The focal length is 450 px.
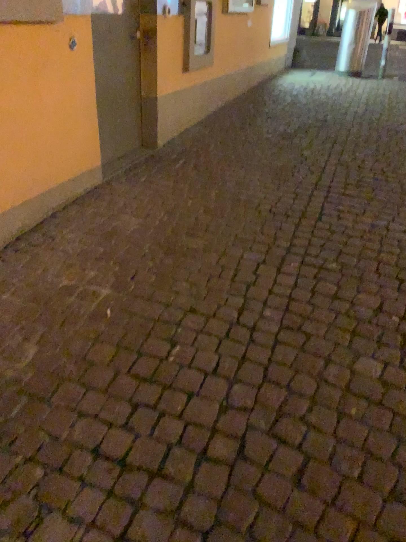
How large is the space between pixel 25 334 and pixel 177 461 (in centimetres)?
88

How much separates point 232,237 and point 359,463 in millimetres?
1550

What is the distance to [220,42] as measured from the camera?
4.75m

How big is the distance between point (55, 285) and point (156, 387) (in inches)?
32.2

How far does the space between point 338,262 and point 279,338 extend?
2.51ft

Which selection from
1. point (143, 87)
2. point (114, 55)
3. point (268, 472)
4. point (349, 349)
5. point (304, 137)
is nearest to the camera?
point (268, 472)

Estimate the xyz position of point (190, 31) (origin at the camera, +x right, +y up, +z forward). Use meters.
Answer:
(-0.11, 2.13, 4.10)

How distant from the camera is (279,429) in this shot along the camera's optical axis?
152 centimetres

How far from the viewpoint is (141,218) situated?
286cm

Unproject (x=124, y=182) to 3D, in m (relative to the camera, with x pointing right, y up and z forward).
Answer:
(-0.58, 0.63, 3.39)

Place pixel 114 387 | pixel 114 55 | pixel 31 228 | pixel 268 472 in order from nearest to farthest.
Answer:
pixel 268 472
pixel 114 387
pixel 31 228
pixel 114 55

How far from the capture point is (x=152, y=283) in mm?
2229

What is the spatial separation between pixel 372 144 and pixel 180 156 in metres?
2.09

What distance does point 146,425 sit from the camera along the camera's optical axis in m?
1.52

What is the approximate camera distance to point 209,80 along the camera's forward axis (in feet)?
15.9

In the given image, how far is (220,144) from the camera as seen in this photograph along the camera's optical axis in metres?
4.36

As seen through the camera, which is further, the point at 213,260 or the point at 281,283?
the point at 213,260

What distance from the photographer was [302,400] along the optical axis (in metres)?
1.63

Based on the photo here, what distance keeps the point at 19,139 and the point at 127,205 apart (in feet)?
2.71

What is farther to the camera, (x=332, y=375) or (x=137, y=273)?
(x=137, y=273)

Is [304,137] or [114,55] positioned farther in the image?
[304,137]

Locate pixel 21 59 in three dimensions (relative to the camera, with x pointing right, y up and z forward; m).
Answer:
(-0.92, 1.04, 2.27)

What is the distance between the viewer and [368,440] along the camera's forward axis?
1.47 metres
